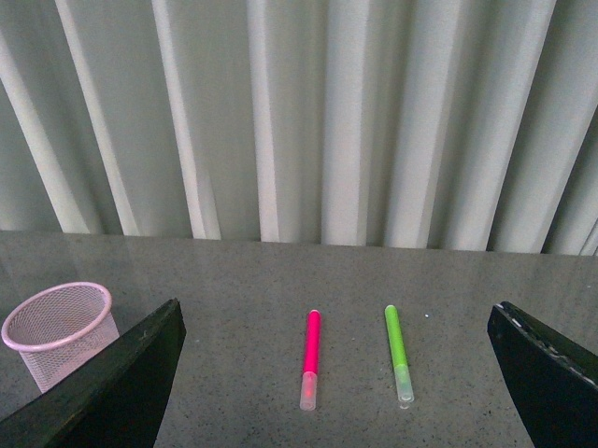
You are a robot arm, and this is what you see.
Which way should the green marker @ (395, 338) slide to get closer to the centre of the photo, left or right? left
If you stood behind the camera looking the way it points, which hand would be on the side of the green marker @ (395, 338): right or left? right
